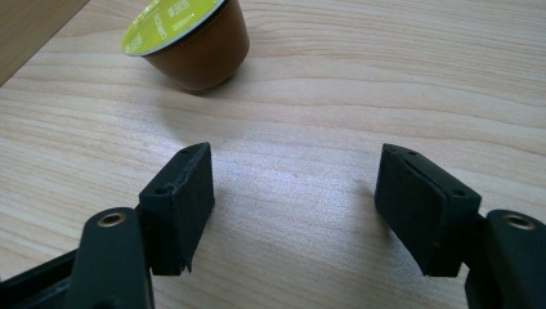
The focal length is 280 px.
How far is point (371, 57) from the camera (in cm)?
14.4
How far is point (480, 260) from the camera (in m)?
0.057
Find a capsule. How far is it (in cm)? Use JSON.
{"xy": [189, 41], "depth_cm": 9.5}
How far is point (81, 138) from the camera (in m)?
0.119
